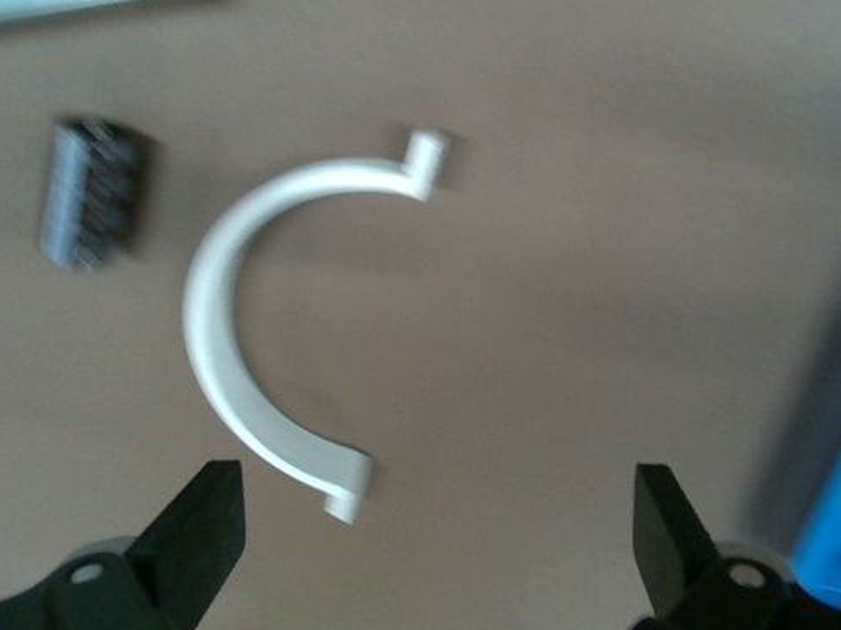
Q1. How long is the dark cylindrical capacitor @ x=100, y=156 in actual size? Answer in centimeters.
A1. Somewhere around 6.7 centimeters.

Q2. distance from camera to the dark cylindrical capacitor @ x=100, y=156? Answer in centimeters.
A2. Estimated at 27.3 centimeters.

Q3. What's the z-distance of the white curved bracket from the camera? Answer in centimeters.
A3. 32.9 centimeters or so.

